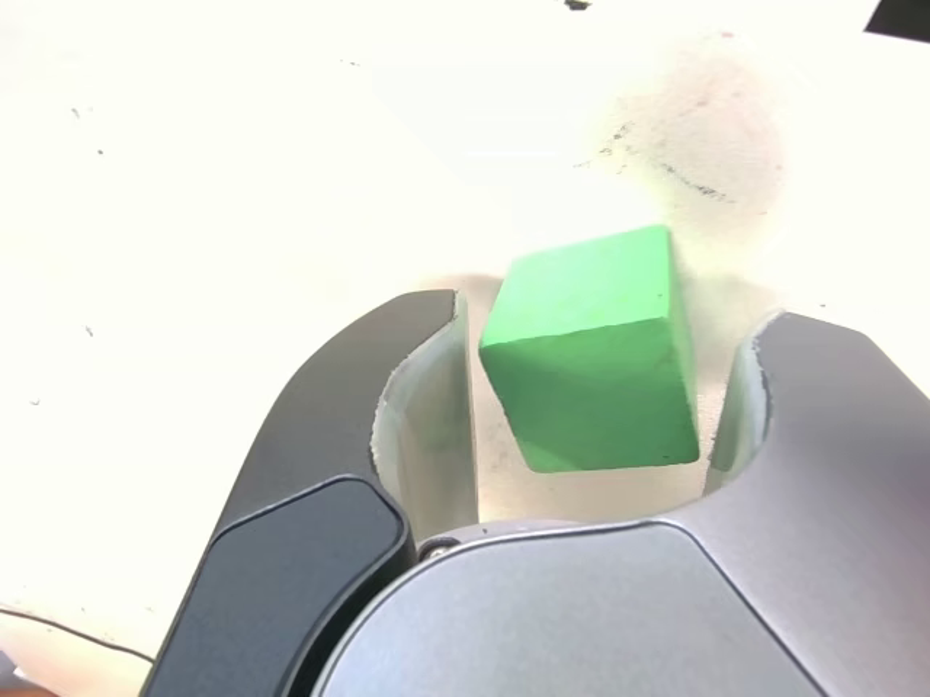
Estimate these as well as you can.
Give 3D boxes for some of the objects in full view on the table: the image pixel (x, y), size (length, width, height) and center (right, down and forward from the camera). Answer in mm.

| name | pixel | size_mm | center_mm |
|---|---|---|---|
| green cube | [584, 347] | [40, 37, 44] | [32, -2, 134] |

